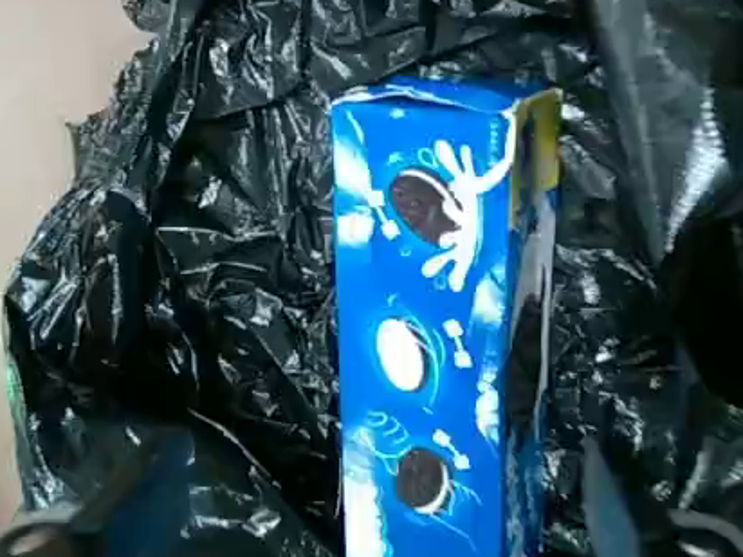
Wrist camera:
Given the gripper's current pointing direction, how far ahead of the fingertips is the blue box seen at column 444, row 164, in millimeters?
Roughly 39 mm.
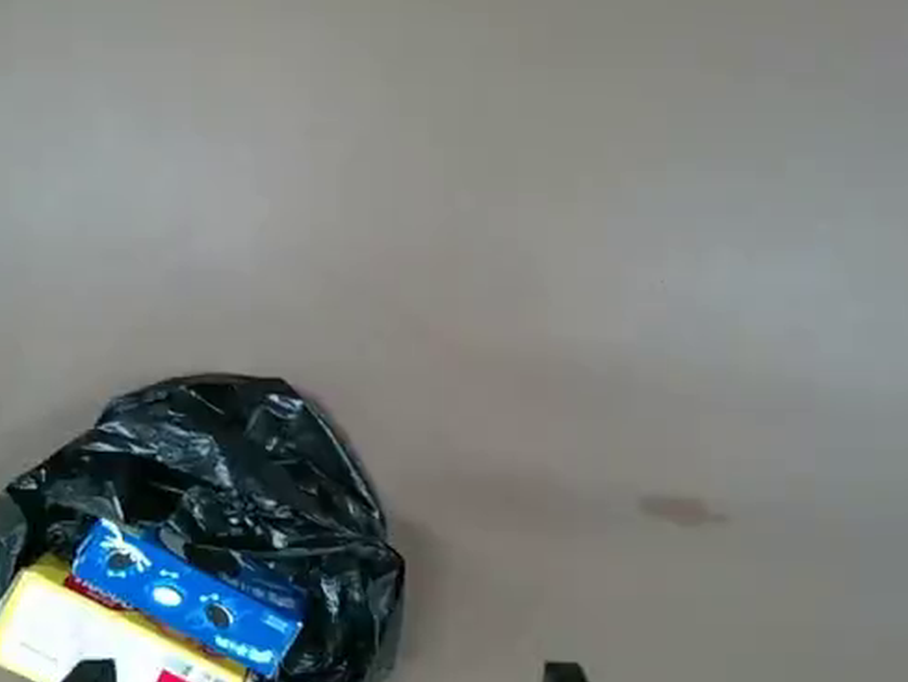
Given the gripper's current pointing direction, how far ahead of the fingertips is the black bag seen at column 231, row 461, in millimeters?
Roughly 337 mm.
